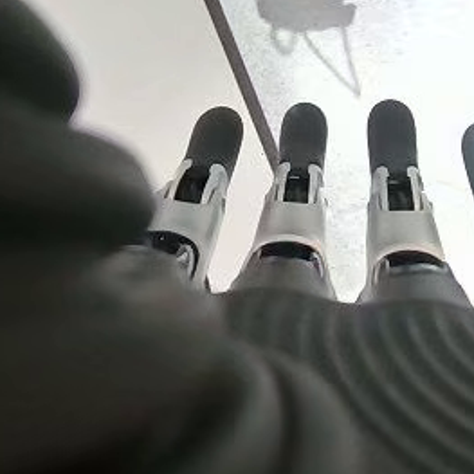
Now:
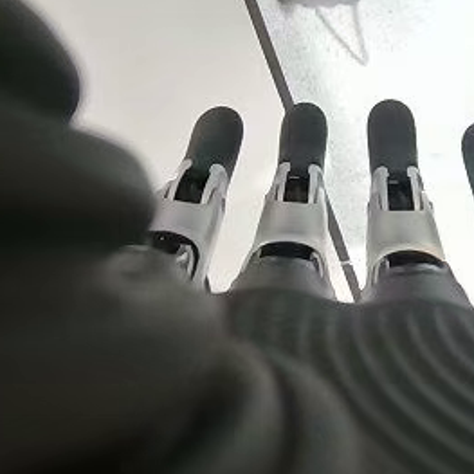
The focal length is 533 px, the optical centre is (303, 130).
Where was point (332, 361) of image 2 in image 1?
on the gripper
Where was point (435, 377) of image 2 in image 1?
on the gripper
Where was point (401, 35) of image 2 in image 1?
[380, 69]
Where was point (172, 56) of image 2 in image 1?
[138, 98]
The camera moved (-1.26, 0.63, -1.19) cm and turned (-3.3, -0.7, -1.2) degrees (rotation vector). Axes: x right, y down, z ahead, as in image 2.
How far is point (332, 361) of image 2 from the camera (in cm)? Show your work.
Match in image 1: it moves with the camera, so can't triangulate
Estimated depth ≈ 6.2 cm
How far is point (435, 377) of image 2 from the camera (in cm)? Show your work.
Match in image 1: it moves with the camera, so can't triangulate
Estimated depth ≈ 6.0 cm
